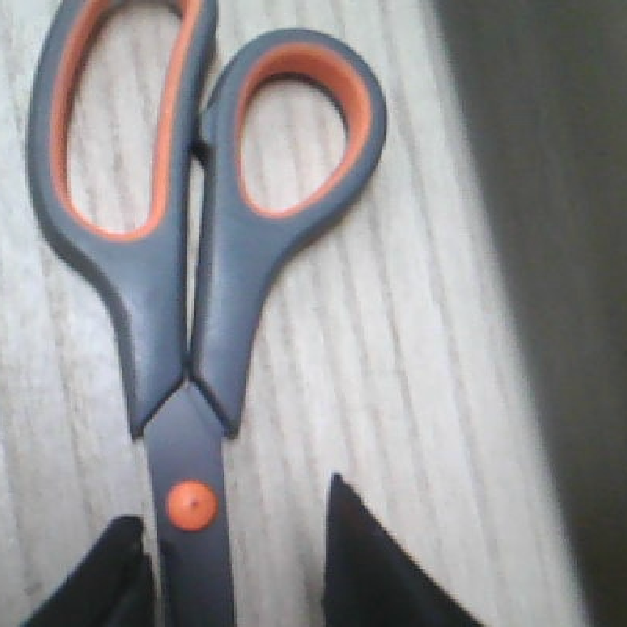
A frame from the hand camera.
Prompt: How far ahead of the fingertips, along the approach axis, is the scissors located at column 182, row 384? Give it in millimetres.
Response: The scissors located at column 182, row 384: 50 millimetres.

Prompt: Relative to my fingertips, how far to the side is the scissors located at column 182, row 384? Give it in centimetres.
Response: Maybe 1.3 centimetres left.

